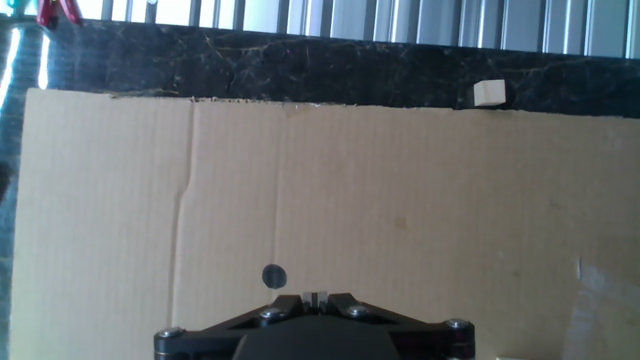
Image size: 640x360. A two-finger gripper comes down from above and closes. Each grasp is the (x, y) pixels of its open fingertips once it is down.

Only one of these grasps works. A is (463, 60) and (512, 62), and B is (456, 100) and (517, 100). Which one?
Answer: B

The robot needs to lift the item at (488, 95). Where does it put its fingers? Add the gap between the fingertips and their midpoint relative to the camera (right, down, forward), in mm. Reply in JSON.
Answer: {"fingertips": [[464, 96], [510, 94]], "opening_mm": 41, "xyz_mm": [148, -72, 408]}

